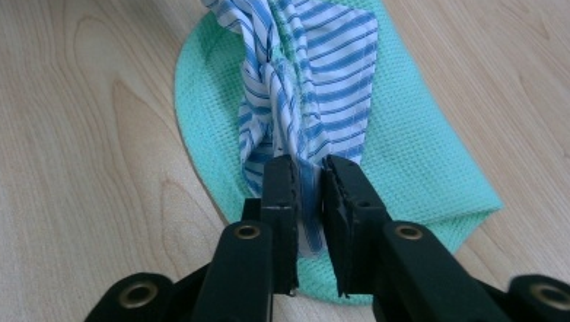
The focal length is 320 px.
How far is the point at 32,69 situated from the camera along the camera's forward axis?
0.478 ft

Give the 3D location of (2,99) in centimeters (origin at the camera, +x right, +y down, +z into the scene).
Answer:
(-12.6, -2.7, 13.8)

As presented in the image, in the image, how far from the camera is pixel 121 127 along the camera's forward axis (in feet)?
0.47

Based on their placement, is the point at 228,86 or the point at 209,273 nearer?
the point at 209,273

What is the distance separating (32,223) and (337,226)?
0.12 meters

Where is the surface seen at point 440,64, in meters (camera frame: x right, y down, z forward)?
(0.098, -0.060, 0.199)

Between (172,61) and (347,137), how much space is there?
97 millimetres

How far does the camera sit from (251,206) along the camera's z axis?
0.08 m

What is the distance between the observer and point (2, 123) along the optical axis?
135 millimetres

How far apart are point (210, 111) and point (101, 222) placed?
0.07 meters

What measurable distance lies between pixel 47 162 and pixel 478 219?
0.20 metres

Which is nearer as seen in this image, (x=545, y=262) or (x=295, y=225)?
(x=295, y=225)

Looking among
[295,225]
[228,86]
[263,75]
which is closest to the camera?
[295,225]

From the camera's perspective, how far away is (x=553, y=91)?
211mm

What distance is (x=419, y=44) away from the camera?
7.96 inches

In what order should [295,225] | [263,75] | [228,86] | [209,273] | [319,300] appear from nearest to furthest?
[209,273] < [295,225] < [263,75] < [319,300] < [228,86]

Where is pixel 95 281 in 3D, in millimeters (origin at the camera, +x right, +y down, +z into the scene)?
(-73, 47, 121)

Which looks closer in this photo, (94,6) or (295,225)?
(295,225)

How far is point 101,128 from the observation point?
0.14m

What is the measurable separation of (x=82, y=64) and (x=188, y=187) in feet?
0.27

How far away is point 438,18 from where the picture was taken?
0.21 m

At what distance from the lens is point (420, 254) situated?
2.48 inches

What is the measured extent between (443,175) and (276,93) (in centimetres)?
9.9
